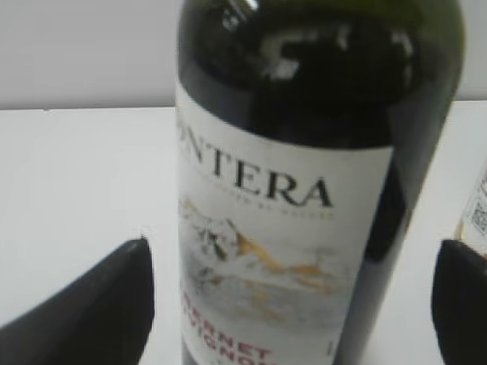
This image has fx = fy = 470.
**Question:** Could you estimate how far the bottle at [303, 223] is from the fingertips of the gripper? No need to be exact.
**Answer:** About 0.04 meters from the bottle at [303, 223].

